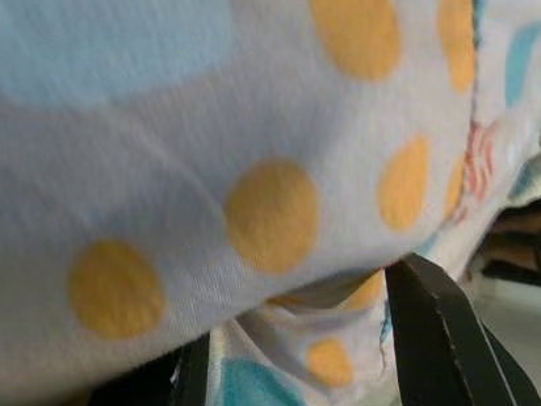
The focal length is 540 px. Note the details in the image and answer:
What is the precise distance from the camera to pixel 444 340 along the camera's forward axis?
3.07 inches

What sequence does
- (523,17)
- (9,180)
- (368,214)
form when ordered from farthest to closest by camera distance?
1. (523,17)
2. (368,214)
3. (9,180)

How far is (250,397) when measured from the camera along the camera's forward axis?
0.109 meters

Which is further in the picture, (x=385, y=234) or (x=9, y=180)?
(x=385, y=234)

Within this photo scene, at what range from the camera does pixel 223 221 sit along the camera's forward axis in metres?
0.063

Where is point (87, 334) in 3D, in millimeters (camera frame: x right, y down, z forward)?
(-21, 15, 62)

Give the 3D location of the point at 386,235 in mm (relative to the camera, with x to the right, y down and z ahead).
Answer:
(18, 5, 84)

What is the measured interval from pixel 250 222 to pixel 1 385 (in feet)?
0.111

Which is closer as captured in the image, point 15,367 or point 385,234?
point 15,367

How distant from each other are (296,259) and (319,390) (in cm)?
6.2

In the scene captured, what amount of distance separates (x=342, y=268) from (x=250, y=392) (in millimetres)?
42

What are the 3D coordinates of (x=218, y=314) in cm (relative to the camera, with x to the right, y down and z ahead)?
(-0.7, 1.4, 6.9)

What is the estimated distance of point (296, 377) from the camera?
0.373ft

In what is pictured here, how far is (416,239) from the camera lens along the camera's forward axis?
0.093m

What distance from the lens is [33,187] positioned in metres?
0.055

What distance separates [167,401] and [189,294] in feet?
0.045

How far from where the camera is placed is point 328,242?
7.2 cm

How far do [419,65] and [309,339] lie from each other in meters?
0.060

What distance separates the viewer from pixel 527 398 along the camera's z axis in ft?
0.242

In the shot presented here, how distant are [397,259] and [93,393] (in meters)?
0.053

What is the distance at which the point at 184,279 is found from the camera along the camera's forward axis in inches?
2.50

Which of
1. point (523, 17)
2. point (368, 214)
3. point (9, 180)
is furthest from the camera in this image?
point (523, 17)
